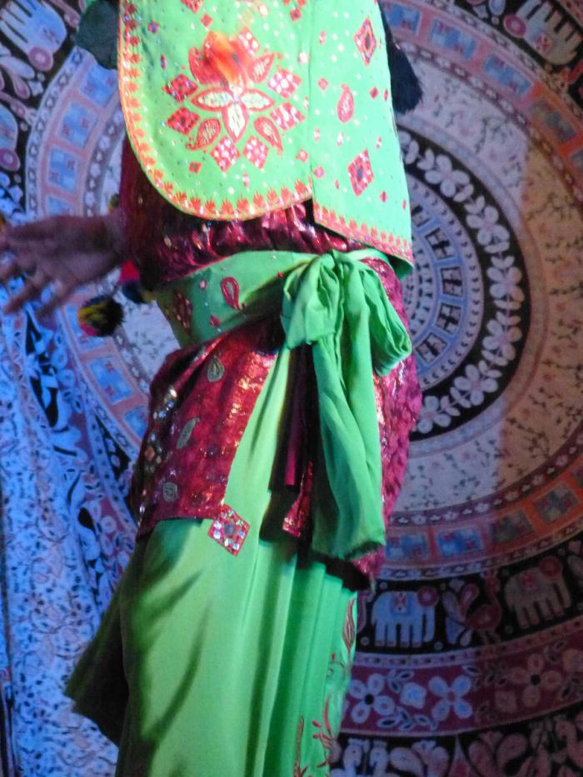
For a 0.04 m opening, is the colorful pom-pom at (100, 316) narrow enough?
a: Yes
b: No
Answer: b: No
distance the pink sequined garment at (237, 371) and the draped green cloth at (338, 356)
a: 0.06 m
b: 0.12 m
c: 0.24 m
Answer: b: 0.12 m
Estimate the distance between the camera and the colorful pom-pom at (100, 316).
a: 2.37 m
b: 4.86 m
Answer: a: 2.37 m
Using depth, how far is the colorful pom-pom at (100, 316) from the black tassel at (401, 75)?
a: 0.90 m
b: 0.61 m
c: 1.34 m
d: 1.99 m
Answer: b: 0.61 m
Longest visible extent of the black tassel at (401, 75)?
a: 0.24 m
b: 0.15 m
Answer: b: 0.15 m
